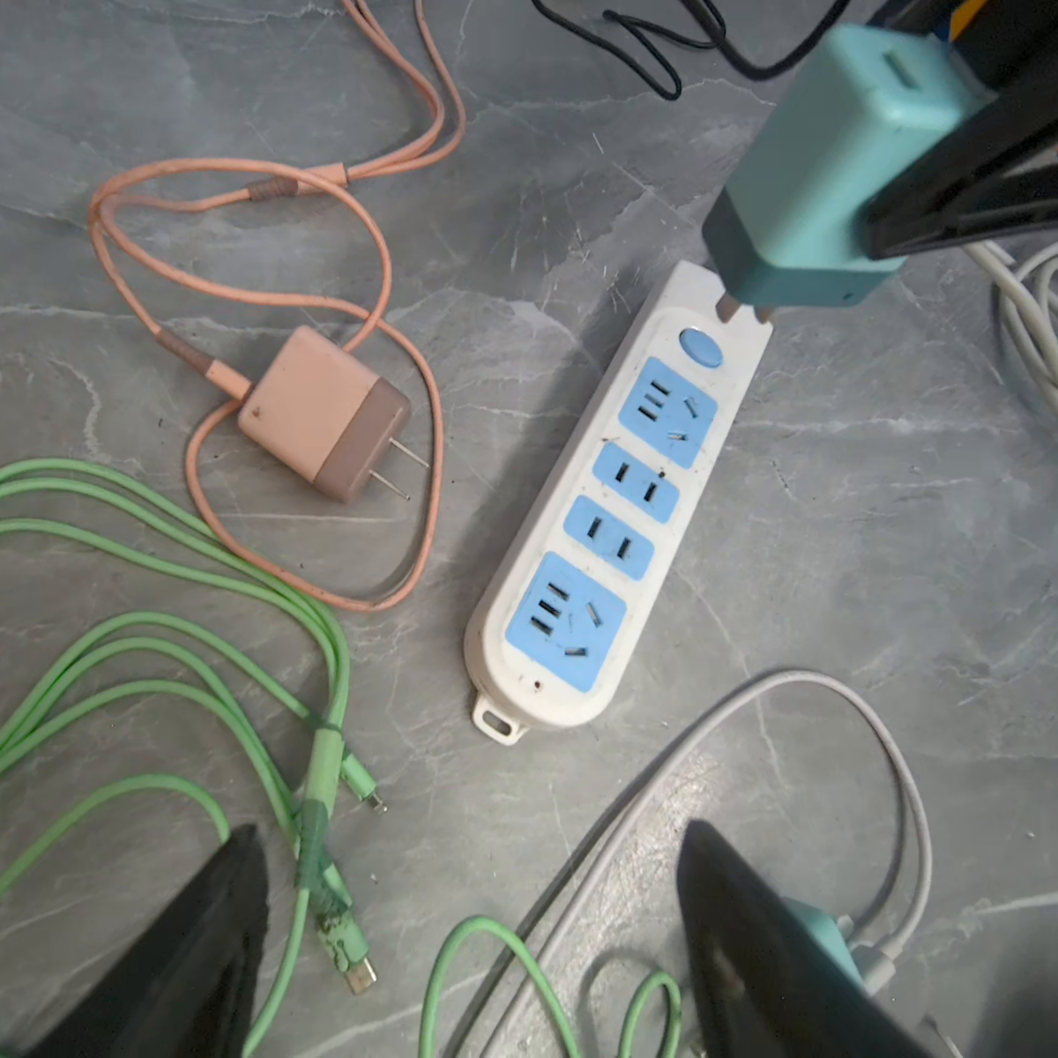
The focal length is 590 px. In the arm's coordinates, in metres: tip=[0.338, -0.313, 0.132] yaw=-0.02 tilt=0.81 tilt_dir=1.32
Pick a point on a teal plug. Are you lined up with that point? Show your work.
Teal plug: at (876, 97)
Going straight down, the gripper lands at: (402, 785)
Gap right in the image ≈ 0.062 m
Gap up in the image ≈ 0.116 m
Image right, in the arm's axes = (cos(yaw), sin(yaw)) = (cos(-0.02), sin(-0.02)) = (1.000, -0.020)
Image up, in the arm's axes = (-sin(yaw), cos(yaw)) = (0.020, 1.000)
Move = gap right * image right + gap up * image up = 0.062 * (1.000, -0.020) + 0.116 * (0.020, 1.000) = (0.064, 0.115) m
Goal = tip + move = (0.338, -0.313) + (0.064, 0.115) = (0.402, -0.198) m
Length of the move = sqrt(0.064^2 + 0.115^2) = 0.132 m
Lined up (within 0.02 m)? 0.132 >= 0.02, so no
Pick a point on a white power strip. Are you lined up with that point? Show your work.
White power strip: at (577, 585)
Going straight down, the gripper lands at: (402, 785)
Gap right in the image ≈ 0.055 m
Gap up in the image ≈ 0.061 m
Image right, in the arm's axes = (cos(yaw), sin(yaw)) = (cos(-0.02), sin(-0.02)) = (1.000, -0.020)
Image up, in the arm's axes = (-sin(yaw), cos(yaw)) = (0.020, 1.000)
Move = gap right * image right + gap up * image up = 0.055 * (1.000, -0.020) + 0.061 * (0.020, 1.000) = (0.056, 0.060) m
Goal = tip + move = (0.338, -0.313) + (0.056, 0.060) = (0.394, -0.253) m
Length of the move = sqrt(0.056^2 + 0.060^2) = 0.082 m
Lined up (within 0.02 m)? 0.082 >= 0.02, so no
